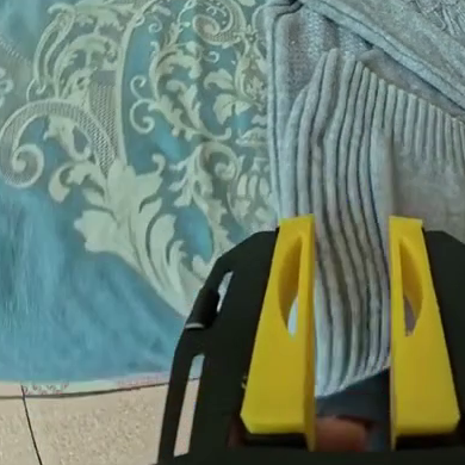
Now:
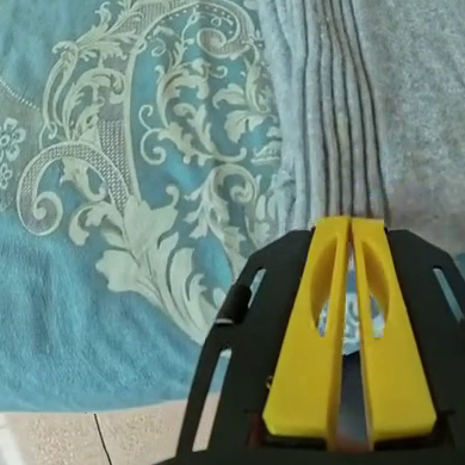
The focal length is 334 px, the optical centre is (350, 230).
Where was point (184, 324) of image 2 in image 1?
[161, 289]
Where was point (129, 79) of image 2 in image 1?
[123, 49]
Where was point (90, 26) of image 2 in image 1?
out of view
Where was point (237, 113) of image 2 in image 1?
[225, 97]
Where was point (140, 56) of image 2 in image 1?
[136, 29]
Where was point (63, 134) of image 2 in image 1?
[52, 90]
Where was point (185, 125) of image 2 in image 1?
[175, 100]
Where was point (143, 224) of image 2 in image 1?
[127, 188]
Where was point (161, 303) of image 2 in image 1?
[139, 266]
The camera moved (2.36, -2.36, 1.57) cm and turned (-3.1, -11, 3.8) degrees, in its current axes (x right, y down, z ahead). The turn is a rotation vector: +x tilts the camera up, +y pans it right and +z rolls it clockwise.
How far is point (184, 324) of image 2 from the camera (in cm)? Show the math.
In image 1: (161, 289)
Lens distortion: too large to triangulate
Estimated depth ≈ 16.9 cm
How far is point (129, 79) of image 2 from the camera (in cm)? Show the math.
In image 1: (123, 49)
Lens distortion: too large to triangulate
Estimated depth ≈ 19.0 cm
